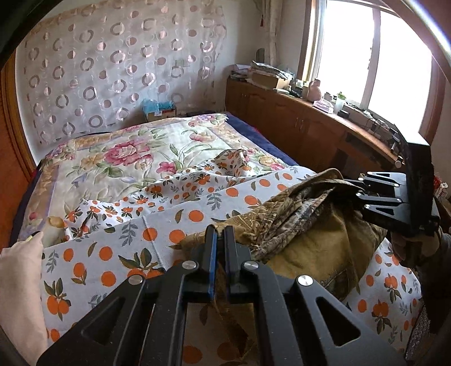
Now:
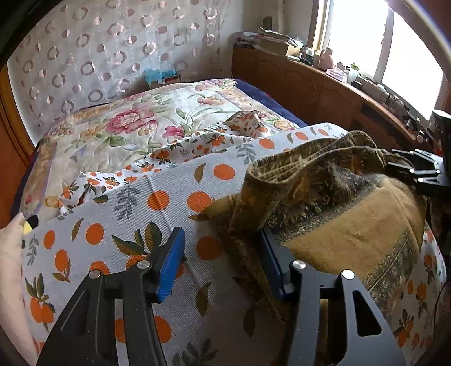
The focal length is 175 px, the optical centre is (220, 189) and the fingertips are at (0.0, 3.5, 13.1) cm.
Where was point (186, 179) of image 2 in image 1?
[169, 220]
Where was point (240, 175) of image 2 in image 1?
[207, 219]
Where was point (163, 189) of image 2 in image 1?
[153, 227]
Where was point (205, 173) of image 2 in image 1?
[183, 216]
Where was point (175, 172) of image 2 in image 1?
[162, 214]
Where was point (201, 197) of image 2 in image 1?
[178, 233]
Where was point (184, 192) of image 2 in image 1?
[167, 229]
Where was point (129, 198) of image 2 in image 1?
[130, 231]
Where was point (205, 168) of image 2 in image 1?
[182, 213]
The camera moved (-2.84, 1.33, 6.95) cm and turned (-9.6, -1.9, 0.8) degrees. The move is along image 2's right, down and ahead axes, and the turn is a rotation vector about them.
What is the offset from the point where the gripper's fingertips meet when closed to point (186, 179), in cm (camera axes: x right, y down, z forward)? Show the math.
Same point in image 1: (169, 220)
Lens distortion: too large to triangulate
Estimated depth ≈ 15.9 cm
Right of the camera = (x - centre x) × depth / focal length = (186 - 220) × 15.9 / 175 = -3.1 cm
Down from the camera = (y - centre y) × depth / focal length = (179 - 189) × 15.9 / 175 = -0.9 cm
From the fingertips = (right, down, depth) - fingertips = (-3.1, -0.9, 15.9) - (0.0, 3.5, 13.1) = (-3.1, -4.4, 2.8) cm
Is that point where the fingertips would close? no
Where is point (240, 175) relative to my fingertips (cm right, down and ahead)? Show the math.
Same point in image 1: (207, 219)
Lens distortion: small
With the camera's turn undone = (207, 219) rotated by (9.6, 1.9, -0.8) degrees = (213, 189)
Disparity in x = 213 - 240 = -27 px
Pixels from centre = 213 - 220 = -7 px
Depth = (focal length × move right - pixels from centre × move ahead) / disparity = (175 × (-2.84) - (-7) × 6.95) / (-27) = (-497 - (-48.65)) / (-27) = -448.35 / (-27) = 16.6 cm
Right of the camera = (x - centre x) × depth / focal length = (240 - 220) × 16.6 / 175 = 1.9 cm
Down from the camera = (y - centre y) × depth / focal length = (175 - 189) × 16.6 / 175 = -1.3 cm
From the fingertips = (right, down, depth) - fingertips = (1.9, -1.3, 16.6) - (0.0, 3.5, 13.1) = (1.9, -4.8, 3.5) cm
Is that point where the fingertips would close? no
